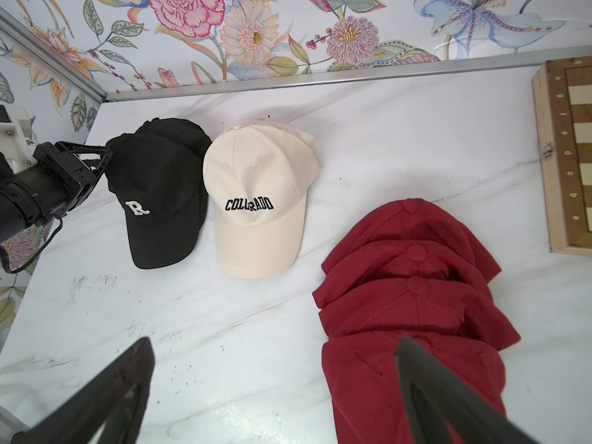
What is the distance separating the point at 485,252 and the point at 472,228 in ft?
0.15

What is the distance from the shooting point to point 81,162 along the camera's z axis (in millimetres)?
307

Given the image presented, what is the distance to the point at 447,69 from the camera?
1.434ft

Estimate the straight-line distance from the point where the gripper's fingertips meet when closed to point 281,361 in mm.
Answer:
311

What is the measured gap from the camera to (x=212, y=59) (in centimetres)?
52.8

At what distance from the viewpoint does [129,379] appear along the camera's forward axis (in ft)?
0.26

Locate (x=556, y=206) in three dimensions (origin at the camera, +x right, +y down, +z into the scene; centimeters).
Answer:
(30.8, -1.8, 32.6)

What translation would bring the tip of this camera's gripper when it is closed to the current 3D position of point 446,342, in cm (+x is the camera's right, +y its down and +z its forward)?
(13.4, 4.7, 12.9)

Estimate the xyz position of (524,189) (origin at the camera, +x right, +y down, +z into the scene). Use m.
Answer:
(0.300, -0.041, 0.357)

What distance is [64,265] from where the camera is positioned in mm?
524

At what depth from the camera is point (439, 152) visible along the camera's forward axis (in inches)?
15.54

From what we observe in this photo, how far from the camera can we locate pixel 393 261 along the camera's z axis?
26.8cm

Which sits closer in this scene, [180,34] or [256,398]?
[256,398]

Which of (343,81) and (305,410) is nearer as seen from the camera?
(305,410)

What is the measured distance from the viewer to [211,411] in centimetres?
37.7

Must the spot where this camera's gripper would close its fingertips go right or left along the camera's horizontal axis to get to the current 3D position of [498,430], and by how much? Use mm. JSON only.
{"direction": "right", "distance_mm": 54}

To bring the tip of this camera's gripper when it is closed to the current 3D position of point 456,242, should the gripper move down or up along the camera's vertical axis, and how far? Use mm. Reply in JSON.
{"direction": "up", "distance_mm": 27}

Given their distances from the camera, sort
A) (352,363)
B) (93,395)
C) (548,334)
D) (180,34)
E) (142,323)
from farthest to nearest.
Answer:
(180,34)
(142,323)
(548,334)
(352,363)
(93,395)

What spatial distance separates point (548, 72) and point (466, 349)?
14.47 inches

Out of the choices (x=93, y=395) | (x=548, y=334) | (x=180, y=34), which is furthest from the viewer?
(x=180, y=34)

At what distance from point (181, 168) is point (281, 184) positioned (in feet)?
0.63

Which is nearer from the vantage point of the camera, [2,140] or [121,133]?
[2,140]

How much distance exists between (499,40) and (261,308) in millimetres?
552

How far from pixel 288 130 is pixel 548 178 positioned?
1.113ft

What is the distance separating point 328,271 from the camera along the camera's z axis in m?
0.37

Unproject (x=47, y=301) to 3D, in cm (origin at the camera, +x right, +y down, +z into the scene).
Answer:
(-55.5, 16.7, 51.0)

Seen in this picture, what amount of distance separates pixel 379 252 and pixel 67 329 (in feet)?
2.05
